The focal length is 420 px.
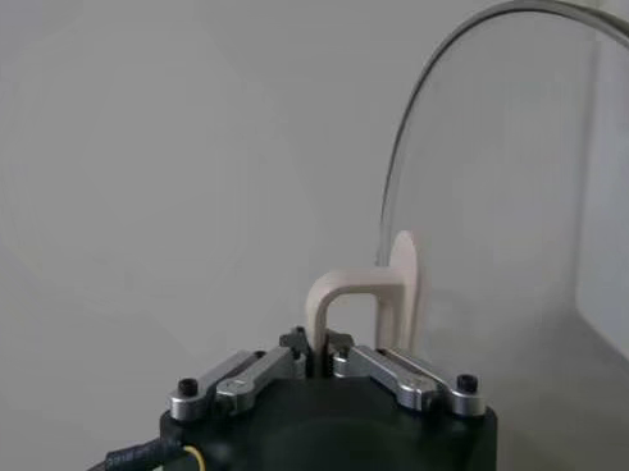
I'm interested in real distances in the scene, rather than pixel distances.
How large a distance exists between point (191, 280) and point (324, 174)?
26.1 cm

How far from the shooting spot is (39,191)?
613 millimetres

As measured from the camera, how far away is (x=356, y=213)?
588 mm

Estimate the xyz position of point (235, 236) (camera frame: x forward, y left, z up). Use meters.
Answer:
(0.610, 0.117, -0.001)

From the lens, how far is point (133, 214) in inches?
24.14

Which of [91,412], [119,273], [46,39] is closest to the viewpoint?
[46,39]

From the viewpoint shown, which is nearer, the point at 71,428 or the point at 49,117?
the point at 49,117

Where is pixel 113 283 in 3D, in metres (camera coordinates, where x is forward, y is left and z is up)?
(0.648, 0.319, -0.076)

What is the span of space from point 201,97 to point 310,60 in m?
0.152

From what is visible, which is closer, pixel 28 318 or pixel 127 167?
pixel 127 167

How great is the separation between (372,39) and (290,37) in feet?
0.333

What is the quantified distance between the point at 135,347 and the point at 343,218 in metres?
0.407

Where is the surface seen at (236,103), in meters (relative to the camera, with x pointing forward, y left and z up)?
(0.554, 0.104, 0.176)

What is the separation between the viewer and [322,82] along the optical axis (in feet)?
1.772

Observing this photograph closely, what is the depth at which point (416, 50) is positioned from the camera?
52.4 centimetres

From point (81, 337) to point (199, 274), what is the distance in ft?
0.792

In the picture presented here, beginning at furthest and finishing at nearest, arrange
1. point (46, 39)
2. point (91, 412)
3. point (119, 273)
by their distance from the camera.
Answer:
point (91, 412) > point (119, 273) > point (46, 39)

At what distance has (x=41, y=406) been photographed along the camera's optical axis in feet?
2.396

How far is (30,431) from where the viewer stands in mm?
752

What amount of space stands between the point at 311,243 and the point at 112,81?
35.4 centimetres

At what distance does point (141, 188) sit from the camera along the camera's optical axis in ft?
1.969

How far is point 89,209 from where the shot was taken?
0.614 metres
